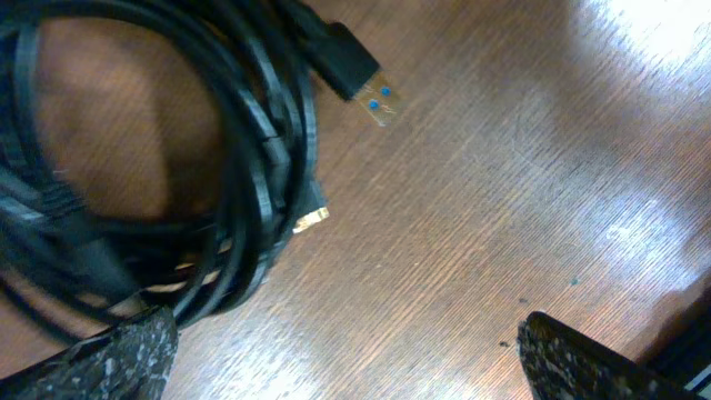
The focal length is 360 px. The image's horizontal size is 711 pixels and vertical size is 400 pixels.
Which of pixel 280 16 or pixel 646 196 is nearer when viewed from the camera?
pixel 280 16

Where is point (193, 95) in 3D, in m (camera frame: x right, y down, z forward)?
(-0.060, -0.039, 0.132)

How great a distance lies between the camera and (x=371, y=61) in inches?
5.16

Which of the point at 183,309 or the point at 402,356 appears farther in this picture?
the point at 402,356

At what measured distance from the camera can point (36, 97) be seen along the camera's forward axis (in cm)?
12.5

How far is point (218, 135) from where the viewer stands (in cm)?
13.8

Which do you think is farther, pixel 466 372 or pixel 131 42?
pixel 466 372

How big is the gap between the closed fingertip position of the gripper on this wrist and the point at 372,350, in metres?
0.098

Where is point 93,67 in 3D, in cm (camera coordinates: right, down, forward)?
(-9.2, -4.7, 12.5)

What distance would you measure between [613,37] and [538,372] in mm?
141

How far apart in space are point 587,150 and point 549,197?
2.7 cm

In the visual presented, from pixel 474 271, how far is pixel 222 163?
4.96 inches

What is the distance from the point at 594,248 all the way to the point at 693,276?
0.071m

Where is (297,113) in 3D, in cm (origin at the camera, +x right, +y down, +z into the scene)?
(-2.1, -3.1, 13.0)

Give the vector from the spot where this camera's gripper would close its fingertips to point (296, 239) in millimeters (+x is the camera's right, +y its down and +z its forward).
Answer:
(-25, -17, 62)

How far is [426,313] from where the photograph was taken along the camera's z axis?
0.592 feet

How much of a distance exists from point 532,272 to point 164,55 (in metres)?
0.189

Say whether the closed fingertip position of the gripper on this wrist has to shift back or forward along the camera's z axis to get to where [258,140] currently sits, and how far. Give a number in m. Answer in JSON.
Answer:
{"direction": "forward", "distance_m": 0.033}

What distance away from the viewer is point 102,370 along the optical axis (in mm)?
67

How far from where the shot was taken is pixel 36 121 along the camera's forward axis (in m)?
0.126

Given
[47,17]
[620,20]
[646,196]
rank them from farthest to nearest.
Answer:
1. [646,196]
2. [620,20]
3. [47,17]

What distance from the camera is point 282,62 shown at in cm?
12.7

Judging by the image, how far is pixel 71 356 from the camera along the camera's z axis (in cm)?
6.5

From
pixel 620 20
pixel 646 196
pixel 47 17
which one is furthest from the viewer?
pixel 646 196

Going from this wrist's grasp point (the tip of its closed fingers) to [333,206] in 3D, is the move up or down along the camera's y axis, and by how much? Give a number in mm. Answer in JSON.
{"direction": "up", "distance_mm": 32}

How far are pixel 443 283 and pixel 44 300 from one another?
0.174 m

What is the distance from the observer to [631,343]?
211 mm
